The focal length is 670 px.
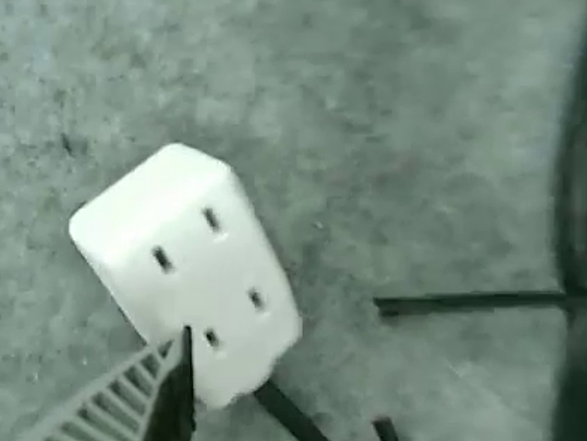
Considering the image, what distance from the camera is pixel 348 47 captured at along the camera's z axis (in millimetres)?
159

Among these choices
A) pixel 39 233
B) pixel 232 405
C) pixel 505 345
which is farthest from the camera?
pixel 505 345

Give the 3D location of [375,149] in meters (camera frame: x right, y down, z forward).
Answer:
(0.020, -0.017, 0.165)

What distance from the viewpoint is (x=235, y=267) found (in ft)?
0.44

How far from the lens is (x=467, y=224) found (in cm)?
17.7

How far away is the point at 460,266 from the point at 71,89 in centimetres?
10.6

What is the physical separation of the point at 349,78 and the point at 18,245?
84 millimetres

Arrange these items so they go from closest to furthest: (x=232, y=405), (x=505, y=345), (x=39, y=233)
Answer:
(x=39, y=233), (x=232, y=405), (x=505, y=345)

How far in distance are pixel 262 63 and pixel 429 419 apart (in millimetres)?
103

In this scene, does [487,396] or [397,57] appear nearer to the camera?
[397,57]

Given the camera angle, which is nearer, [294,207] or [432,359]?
[294,207]

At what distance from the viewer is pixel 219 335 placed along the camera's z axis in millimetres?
138

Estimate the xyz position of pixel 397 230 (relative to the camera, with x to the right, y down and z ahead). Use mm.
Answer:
(26, 2, 171)

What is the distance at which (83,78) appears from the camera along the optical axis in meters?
0.14

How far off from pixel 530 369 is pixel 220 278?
0.10 m

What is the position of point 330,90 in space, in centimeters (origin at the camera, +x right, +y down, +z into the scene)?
(0.9, -3.0, 15.9)

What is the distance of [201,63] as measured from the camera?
148mm

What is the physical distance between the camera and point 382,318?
6.83 inches

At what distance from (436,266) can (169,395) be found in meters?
0.09

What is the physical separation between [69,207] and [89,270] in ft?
0.05

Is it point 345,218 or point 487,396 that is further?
point 487,396

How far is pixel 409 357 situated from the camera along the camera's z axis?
17.8 centimetres

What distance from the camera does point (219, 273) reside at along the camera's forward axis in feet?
0.44
